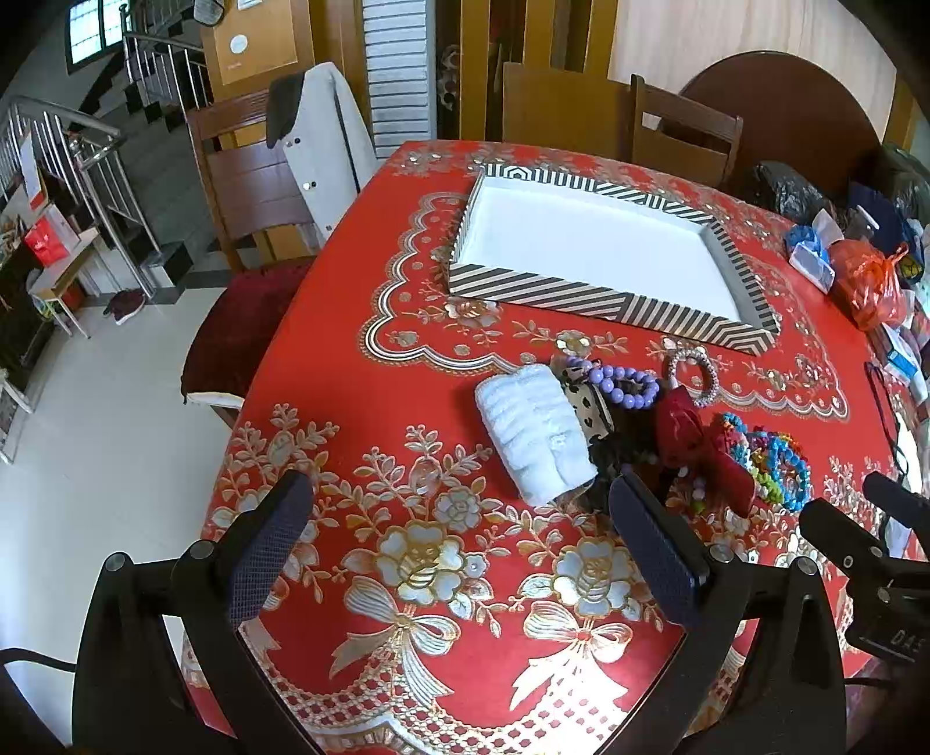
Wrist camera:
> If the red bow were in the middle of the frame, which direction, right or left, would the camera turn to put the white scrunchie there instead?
left
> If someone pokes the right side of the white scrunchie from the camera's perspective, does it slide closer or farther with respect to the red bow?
farther
